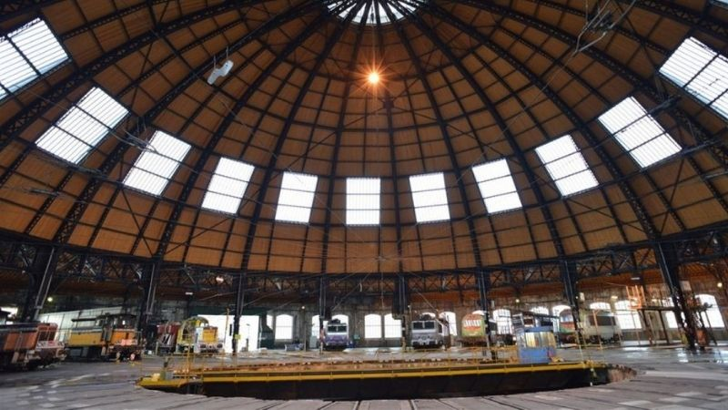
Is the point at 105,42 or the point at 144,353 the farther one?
the point at 144,353

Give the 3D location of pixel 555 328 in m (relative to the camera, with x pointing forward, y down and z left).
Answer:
(41.47, 14.00, -21.75)

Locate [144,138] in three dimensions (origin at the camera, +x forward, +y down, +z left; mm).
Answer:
(29062, -5322, 17487)

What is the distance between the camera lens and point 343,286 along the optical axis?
45.4 m

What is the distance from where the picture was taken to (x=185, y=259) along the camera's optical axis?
1437 inches

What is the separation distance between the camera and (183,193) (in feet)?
108

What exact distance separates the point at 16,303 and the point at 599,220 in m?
64.4

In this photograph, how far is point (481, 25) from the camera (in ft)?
91.4

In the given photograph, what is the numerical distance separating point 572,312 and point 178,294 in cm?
4476

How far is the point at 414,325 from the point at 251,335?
24.6 metres

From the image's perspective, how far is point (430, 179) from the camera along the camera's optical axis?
38.3 metres

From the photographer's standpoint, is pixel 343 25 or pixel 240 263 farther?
pixel 240 263

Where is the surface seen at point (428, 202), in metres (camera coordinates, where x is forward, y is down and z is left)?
(38.88, -0.24, -6.83)

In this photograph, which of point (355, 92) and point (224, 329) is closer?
point (355, 92)

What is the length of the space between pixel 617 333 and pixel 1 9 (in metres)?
58.8

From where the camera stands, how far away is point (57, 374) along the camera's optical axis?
18.2 metres

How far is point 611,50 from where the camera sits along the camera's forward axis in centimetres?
2577

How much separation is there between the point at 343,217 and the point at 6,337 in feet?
87.8

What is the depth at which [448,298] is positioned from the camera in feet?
166

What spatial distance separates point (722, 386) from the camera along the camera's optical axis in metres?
9.93

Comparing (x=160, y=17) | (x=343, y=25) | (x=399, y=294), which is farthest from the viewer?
(x=399, y=294)

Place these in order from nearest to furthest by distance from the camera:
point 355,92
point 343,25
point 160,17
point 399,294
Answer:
point 160,17, point 343,25, point 355,92, point 399,294

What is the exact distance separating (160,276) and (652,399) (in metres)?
40.4
